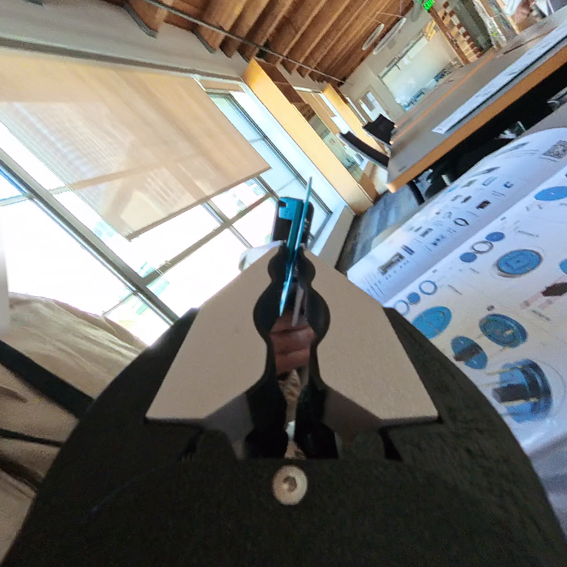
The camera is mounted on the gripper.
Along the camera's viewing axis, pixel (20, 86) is 185.4 cm out.
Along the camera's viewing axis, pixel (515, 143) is 37.1 cm out.
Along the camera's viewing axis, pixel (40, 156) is 172.4 cm out.
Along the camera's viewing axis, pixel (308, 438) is 24.9 cm out.
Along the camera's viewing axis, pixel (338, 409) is 6.8 cm out.
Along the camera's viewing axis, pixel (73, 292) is 168.5 cm out.
